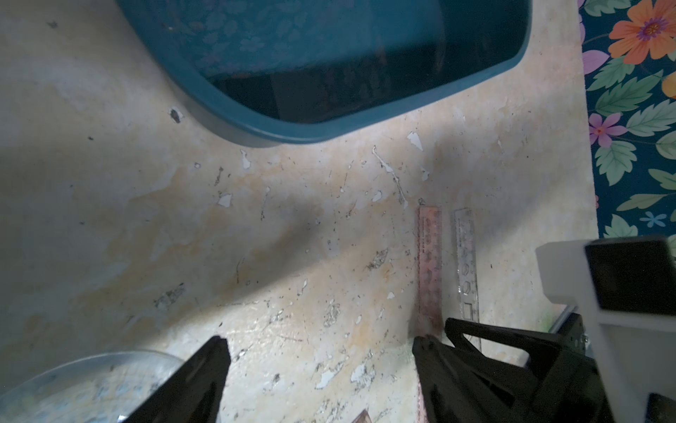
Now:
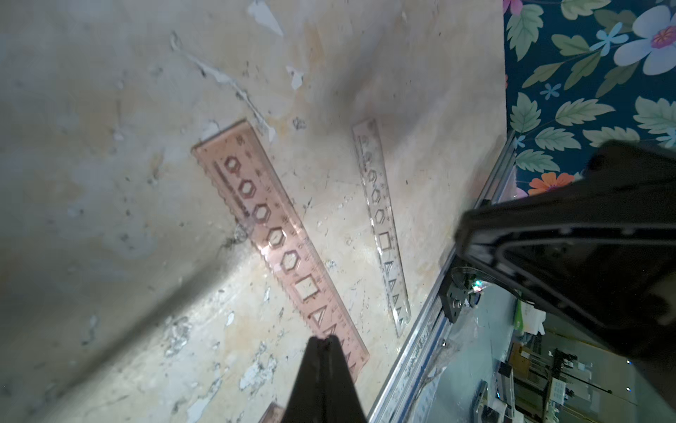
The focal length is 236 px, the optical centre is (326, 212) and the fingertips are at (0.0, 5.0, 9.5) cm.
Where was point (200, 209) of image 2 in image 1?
[362, 238]
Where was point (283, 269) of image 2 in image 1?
[394, 299]
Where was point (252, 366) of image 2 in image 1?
[361, 366]
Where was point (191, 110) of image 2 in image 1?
[372, 183]
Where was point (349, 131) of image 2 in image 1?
[452, 214]
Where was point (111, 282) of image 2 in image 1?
[317, 263]
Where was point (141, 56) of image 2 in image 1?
[360, 155]
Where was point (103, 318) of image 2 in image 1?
[308, 284]
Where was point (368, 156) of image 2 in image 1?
[463, 235]
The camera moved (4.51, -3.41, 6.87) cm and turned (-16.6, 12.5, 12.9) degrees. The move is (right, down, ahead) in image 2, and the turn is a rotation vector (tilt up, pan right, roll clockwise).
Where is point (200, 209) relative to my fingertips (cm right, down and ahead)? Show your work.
Match in image 1: (362, 238)
Lens distortion: small
With the camera's turn undone = (362, 238) rotated by (16.6, -12.5, -12.9) degrees = (308, 167)
Parallax in x = 308 - 200 = 108 px
Pixels from centre = 308 - 326 = -18 px
Depth = (focal length × move right - pixels from centre × move ahead) / parallax = (236 × 4.51 - (-18) × 6.87) / 108 = (1064.36 - (-123.66)) / 108 = 1188.02 / 108 = 11.0 cm
Right of the camera = (x - centre x) × depth / focal length = (200 - 326) × 11.0 / 236 = -5.9 cm
Down from the camera = (y - centre y) × depth / focal length = (209 - 212) × 11.0 / 236 = -0.1 cm
Offset = (right, down, depth) - fingertips = (-5.9, -0.1, 11.0) - (0.0, 5.0, 9.5) = (-5.9, -5.1, 1.5) cm
Would closing now pinch that exact spot? no
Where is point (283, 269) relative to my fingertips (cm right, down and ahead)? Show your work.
Match in image 1: (394, 299)
Lens distortion: small
With the camera's turn undone = (394, 299) rotated by (16.6, -12.5, -12.9) degrees = (347, 215)
Parallax in x = 347 - 283 = 64 px
Pixels from centre = 347 - 326 = 21 px
Depth = (focal length × move right - pixels from centre × move ahead) / parallax = (236 × 4.51 - 21 × 6.87) / 64 = (1064.36 - 144.27) / 64 = 920.09 / 64 = 14.4 cm
Right of the camera ≈ -2.6 cm
Down from the camera ≈ 3.3 cm
Offset = (right, down, depth) - fingertips = (-2.6, 3.3, 14.4) - (0.0, 5.0, 9.5) = (-2.6, -1.7, 4.9) cm
Would closing now pinch that exact spot? no
